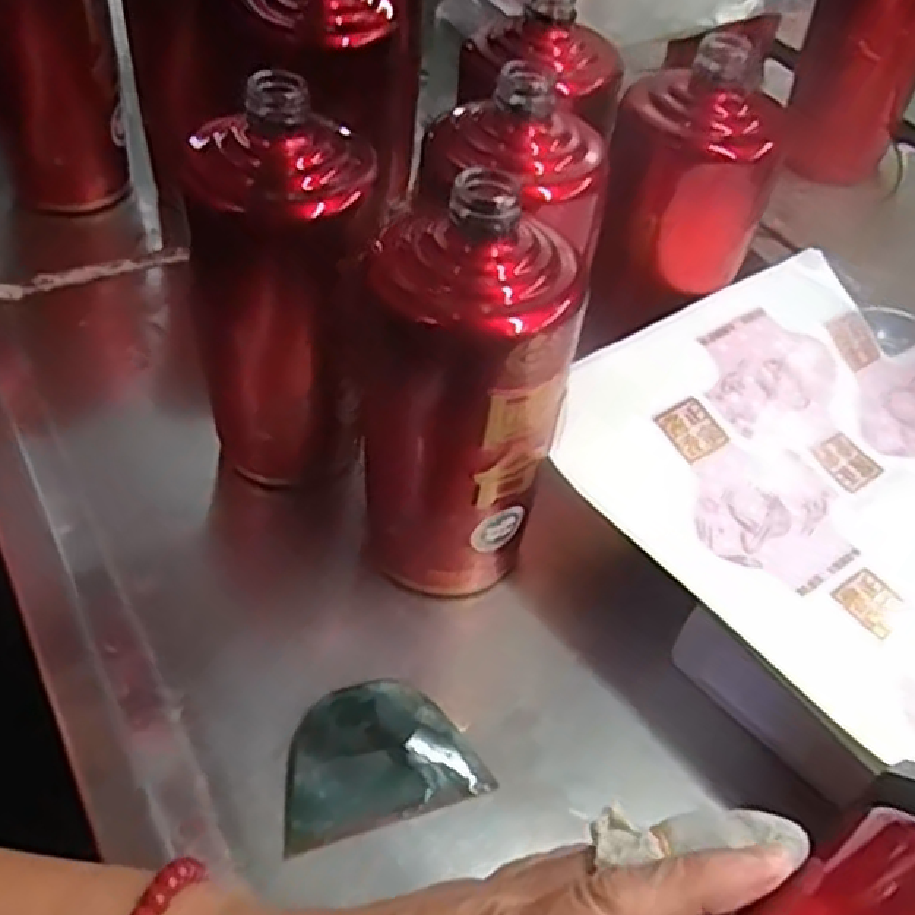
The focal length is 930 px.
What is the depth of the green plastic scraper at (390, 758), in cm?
38.1
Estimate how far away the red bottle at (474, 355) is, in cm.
39.0
